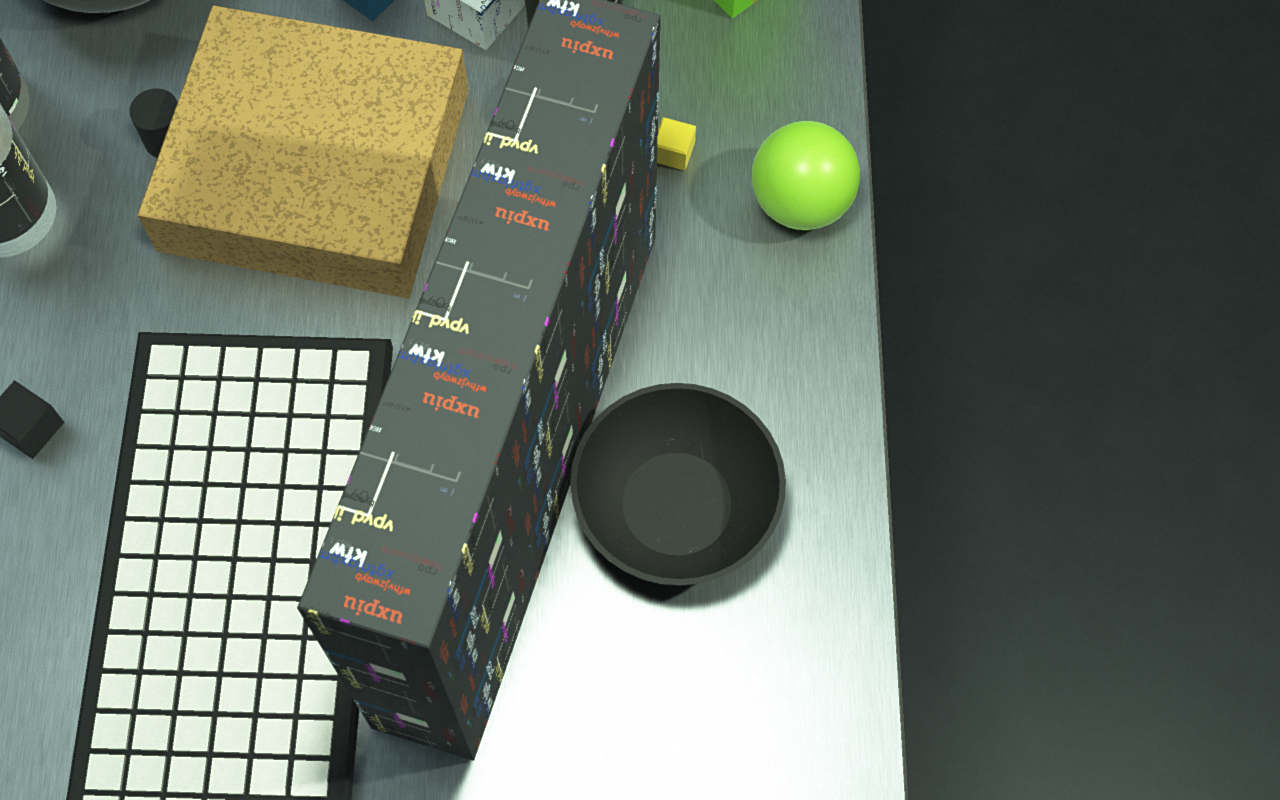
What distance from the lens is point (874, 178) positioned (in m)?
1.809

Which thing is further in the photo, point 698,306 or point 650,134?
point 698,306

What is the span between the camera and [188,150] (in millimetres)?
922

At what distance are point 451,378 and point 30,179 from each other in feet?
1.125

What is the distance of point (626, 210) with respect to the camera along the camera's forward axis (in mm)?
822

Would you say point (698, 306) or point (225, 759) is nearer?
point (225, 759)

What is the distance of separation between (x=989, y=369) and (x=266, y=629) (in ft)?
3.373

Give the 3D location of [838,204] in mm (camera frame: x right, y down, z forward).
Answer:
(102, -101, 915)

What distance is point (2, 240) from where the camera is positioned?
92.8 centimetres

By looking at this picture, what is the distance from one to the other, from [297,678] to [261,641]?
0.025 m

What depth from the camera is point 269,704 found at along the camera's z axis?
0.833 metres

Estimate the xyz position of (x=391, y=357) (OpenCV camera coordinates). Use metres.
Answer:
(-0.128, -0.022, 0.917)

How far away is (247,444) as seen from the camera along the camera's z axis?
34.93 inches

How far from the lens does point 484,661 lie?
78.6 centimetres

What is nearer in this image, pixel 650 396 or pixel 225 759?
pixel 225 759

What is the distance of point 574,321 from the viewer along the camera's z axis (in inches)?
30.16

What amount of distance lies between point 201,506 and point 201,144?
19.2 centimetres
